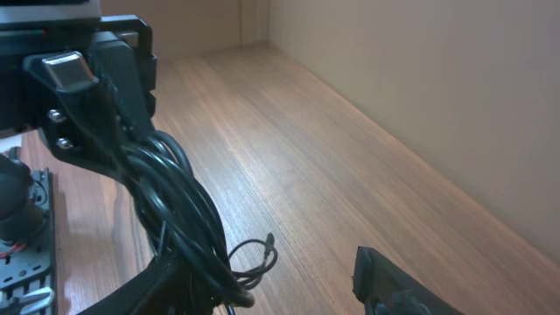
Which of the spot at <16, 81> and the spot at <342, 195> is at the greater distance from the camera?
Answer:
From the camera's viewpoint, the farther of the spot at <16, 81> and the spot at <342, 195> is the spot at <342, 195>.
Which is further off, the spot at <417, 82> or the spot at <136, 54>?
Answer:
Between the spot at <417, 82> and the spot at <136, 54>, the object deeper in the scene is the spot at <417, 82>.
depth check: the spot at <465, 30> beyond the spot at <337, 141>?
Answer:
no
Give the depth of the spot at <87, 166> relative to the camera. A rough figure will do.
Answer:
From the lens, the spot at <87, 166> is about 6 inches away.
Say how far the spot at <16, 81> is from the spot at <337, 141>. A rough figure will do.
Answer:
Straight-line distance, the spot at <16, 81> to the spot at <337, 141>: 25 inches.
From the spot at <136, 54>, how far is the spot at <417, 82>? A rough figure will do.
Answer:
Straight-line distance, the spot at <136, 54> to the spot at <417, 82>: 24 inches.
